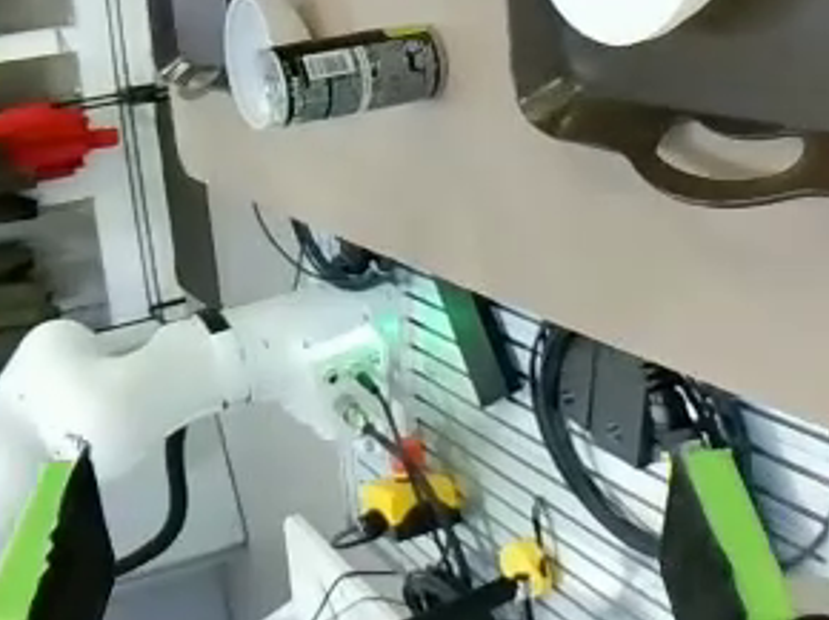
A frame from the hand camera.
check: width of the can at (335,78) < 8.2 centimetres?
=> yep
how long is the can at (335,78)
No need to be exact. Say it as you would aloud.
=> eleven centimetres
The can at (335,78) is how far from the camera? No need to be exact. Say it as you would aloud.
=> sixty-three centimetres
